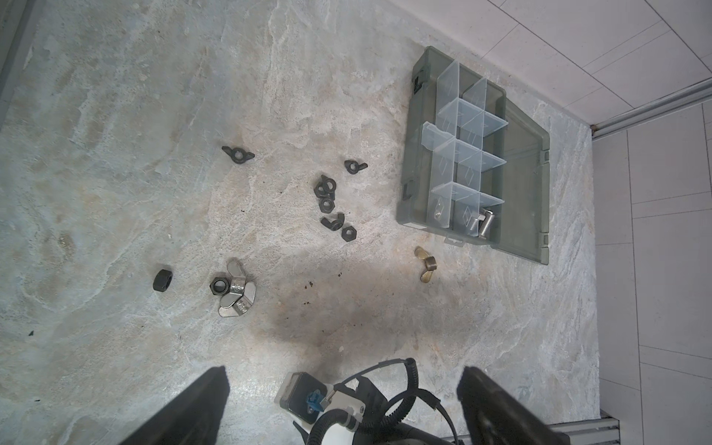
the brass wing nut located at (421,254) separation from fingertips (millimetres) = 375
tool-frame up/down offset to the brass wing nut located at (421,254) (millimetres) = down by 139
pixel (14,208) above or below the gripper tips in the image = above
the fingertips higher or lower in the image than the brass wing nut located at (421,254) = lower
